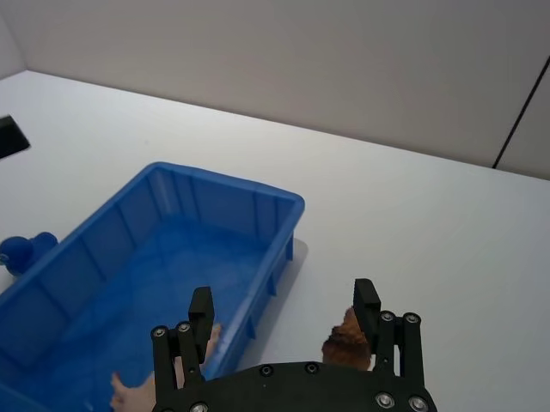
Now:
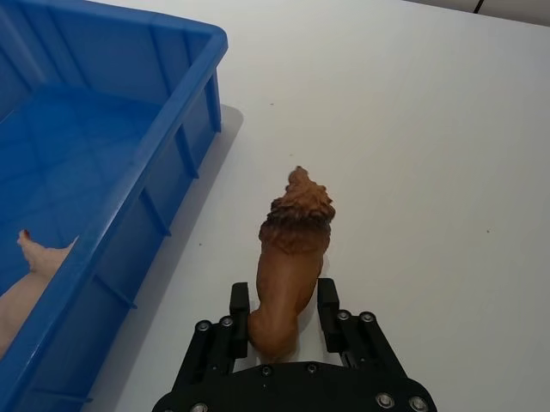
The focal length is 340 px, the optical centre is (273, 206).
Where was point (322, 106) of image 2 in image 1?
[368, 242]
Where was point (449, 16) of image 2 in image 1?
[472, 171]
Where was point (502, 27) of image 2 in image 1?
[516, 181]
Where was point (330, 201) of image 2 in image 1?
hidden
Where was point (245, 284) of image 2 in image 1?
hidden
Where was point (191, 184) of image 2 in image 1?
[270, 299]
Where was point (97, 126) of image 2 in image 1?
[205, 249]
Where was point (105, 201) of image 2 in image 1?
[231, 318]
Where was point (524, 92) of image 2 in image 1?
[536, 239]
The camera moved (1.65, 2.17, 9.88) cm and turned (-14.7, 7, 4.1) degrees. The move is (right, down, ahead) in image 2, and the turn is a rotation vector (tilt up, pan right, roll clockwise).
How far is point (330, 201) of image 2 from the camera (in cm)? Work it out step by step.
In image 1: hidden, so can't triangulate
Estimated depth ≈ 16.2 cm
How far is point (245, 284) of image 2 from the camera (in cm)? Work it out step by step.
In image 1: hidden, so can't triangulate
Estimated depth ≈ 16.9 cm
